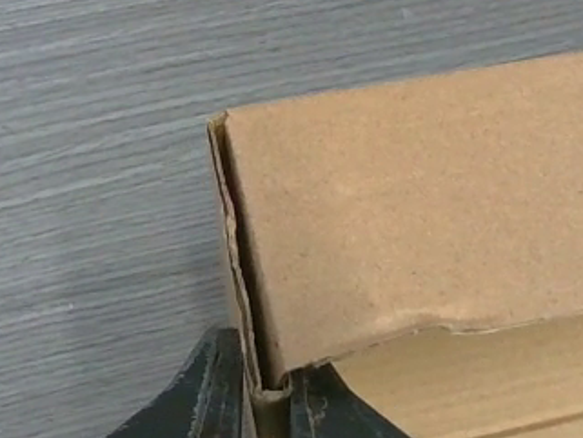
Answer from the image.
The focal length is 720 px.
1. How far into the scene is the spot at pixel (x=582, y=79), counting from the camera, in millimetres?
128
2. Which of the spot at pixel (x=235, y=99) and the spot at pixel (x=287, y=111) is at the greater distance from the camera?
spot at pixel (x=235, y=99)
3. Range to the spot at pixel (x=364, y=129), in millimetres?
121
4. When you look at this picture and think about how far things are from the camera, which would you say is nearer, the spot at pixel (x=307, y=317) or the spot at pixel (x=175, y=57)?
spot at pixel (x=307, y=317)
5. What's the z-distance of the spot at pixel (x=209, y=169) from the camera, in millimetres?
217
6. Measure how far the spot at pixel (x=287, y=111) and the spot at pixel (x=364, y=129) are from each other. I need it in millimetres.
13
